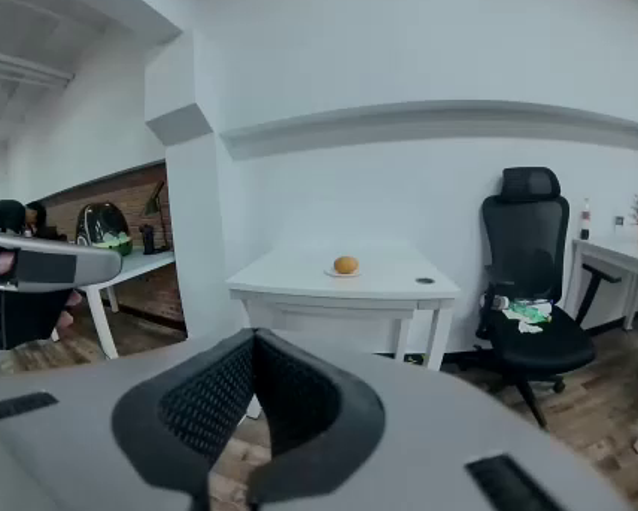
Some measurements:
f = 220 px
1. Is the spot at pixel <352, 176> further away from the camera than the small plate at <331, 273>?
Yes
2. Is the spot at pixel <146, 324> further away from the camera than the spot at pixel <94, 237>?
Yes
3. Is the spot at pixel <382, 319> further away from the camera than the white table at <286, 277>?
Yes
